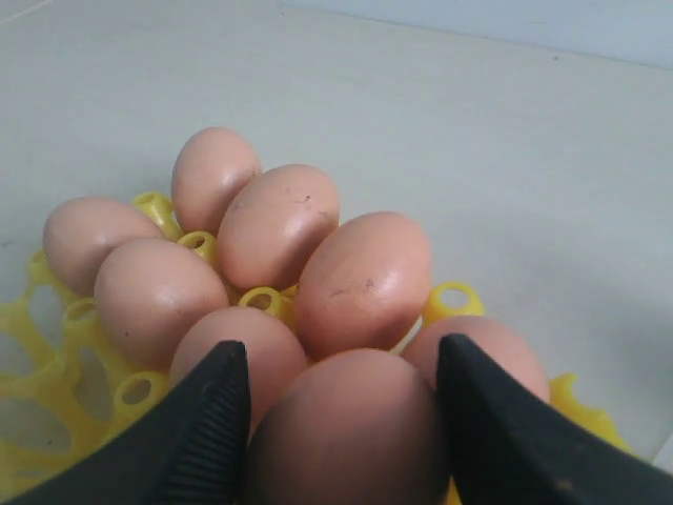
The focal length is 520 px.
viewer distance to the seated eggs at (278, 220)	7 in
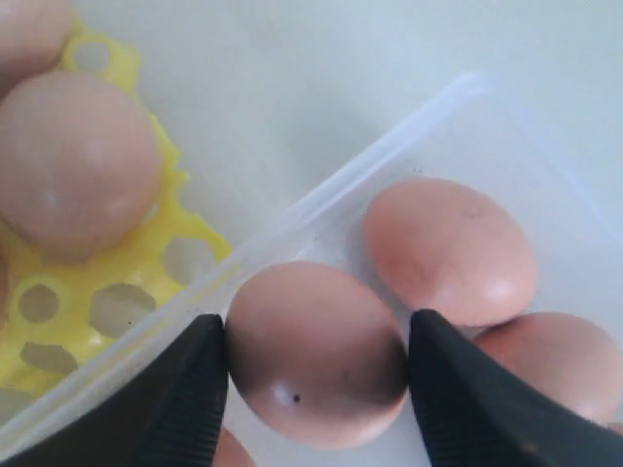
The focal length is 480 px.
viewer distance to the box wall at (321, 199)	7 in
